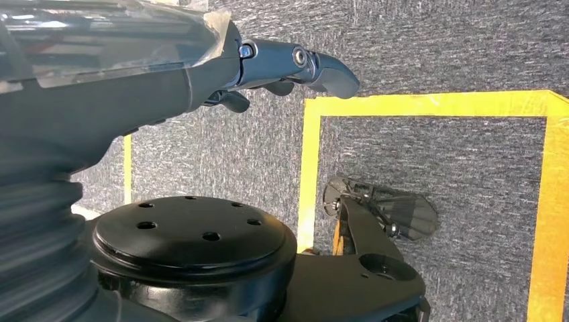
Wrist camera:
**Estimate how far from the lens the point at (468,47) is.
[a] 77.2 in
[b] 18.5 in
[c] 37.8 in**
b

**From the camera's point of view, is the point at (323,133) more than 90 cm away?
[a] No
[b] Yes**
a

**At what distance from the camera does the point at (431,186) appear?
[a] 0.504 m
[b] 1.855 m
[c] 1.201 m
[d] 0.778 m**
a

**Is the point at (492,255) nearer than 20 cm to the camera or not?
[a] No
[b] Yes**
a

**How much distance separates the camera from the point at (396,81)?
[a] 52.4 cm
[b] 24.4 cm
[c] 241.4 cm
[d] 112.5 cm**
a

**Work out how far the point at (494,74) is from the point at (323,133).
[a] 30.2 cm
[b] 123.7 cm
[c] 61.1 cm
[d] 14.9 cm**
a

